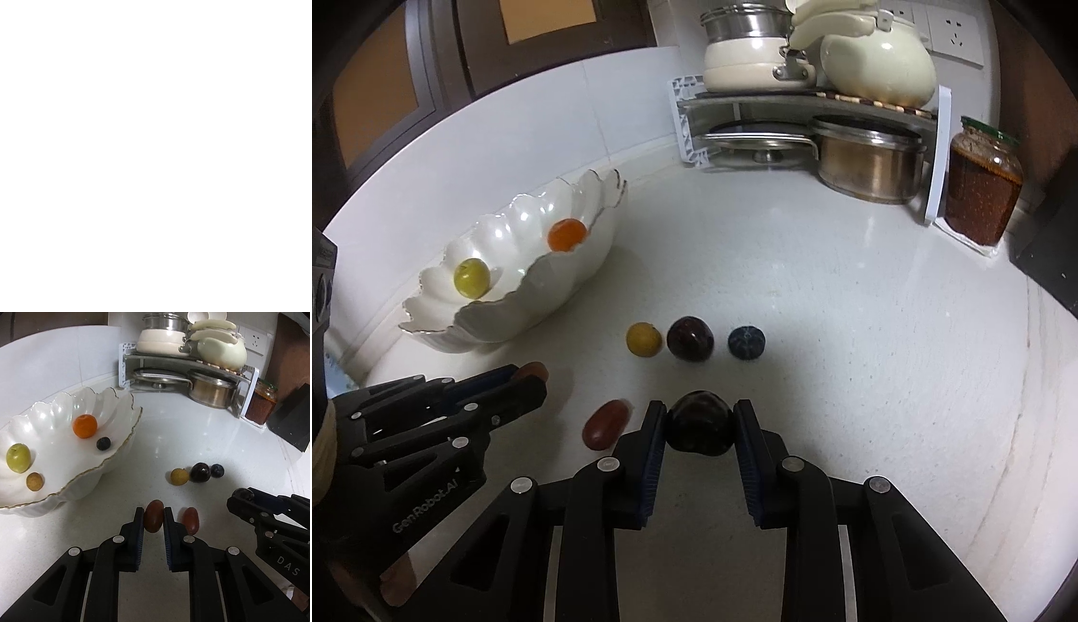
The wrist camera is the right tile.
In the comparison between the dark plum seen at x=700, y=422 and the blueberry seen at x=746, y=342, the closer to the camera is the dark plum.
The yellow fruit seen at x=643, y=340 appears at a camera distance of 18 cm.
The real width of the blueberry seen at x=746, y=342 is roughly 2 cm.
